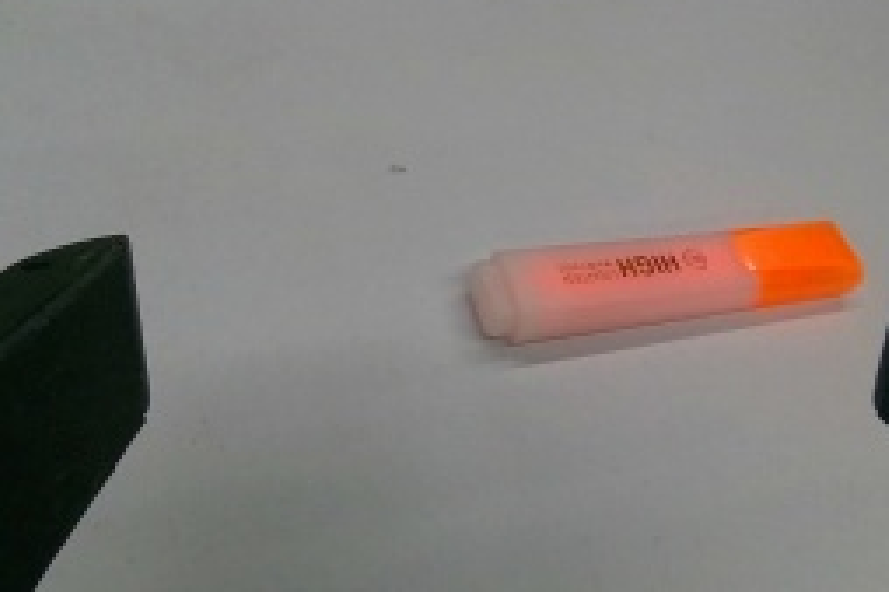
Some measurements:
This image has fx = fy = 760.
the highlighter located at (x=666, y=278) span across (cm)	2
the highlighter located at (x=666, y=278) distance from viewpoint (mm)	208
